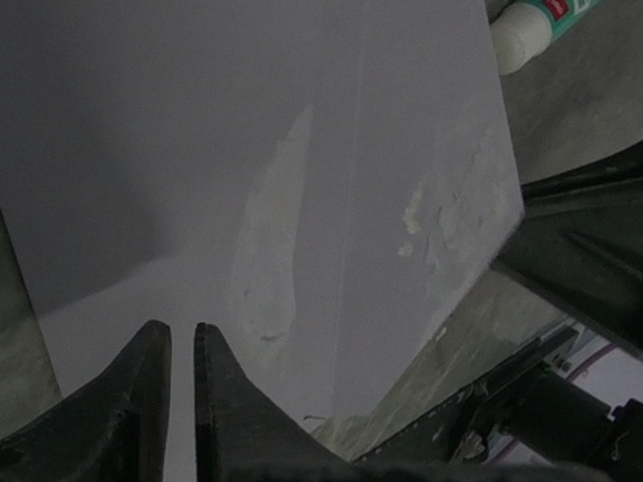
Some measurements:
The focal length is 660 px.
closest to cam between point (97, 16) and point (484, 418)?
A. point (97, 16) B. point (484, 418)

A

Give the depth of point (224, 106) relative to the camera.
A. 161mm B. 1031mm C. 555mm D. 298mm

A

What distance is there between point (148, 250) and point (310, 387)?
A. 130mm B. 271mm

A

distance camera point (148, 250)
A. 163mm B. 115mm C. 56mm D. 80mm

A

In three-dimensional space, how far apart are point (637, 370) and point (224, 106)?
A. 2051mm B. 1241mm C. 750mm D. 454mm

C

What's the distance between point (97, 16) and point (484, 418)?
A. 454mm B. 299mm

A

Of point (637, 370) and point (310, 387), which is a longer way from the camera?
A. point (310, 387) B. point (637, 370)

B

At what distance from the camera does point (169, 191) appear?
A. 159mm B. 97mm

A

